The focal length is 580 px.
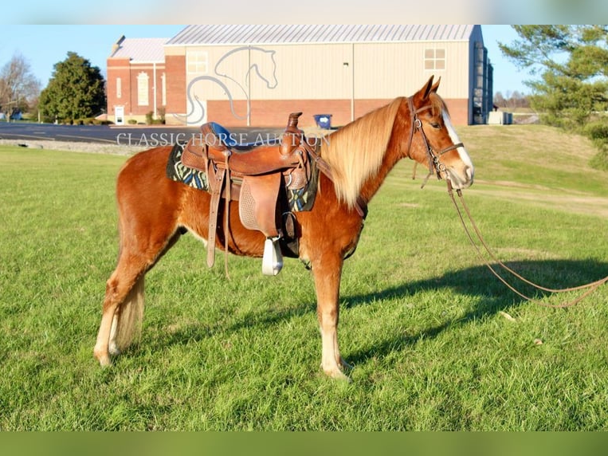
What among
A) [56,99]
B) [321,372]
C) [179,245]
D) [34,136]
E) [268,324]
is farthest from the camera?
[56,99]

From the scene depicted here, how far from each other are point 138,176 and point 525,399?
3.38m

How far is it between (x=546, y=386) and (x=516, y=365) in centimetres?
36

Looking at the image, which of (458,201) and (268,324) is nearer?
(268,324)

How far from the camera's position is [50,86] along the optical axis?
58826mm

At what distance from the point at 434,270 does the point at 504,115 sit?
154ft

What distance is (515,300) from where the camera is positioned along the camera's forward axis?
624 centimetres

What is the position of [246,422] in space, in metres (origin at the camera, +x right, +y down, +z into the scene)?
(-0.35, 1.20, 3.55)

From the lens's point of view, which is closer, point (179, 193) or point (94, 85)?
point (179, 193)

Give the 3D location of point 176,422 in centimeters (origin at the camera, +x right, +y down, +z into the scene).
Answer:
(-79, 120, 355)

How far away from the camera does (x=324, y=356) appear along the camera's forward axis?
4.37 m

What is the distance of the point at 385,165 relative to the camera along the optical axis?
14.9 ft

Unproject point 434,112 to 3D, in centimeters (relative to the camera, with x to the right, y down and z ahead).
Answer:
(97, -86, 428)

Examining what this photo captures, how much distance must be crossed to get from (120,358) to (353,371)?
1834 millimetres

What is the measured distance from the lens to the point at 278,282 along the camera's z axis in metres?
6.81

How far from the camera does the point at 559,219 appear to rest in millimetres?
12871

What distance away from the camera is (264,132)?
3265 centimetres

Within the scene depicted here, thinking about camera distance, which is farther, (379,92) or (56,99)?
(56,99)

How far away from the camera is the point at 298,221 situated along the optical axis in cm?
452

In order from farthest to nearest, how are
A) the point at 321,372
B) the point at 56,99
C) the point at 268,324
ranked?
the point at 56,99 → the point at 268,324 → the point at 321,372

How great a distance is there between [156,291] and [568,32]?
19.7 metres

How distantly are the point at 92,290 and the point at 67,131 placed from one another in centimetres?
3436

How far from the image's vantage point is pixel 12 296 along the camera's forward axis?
592cm
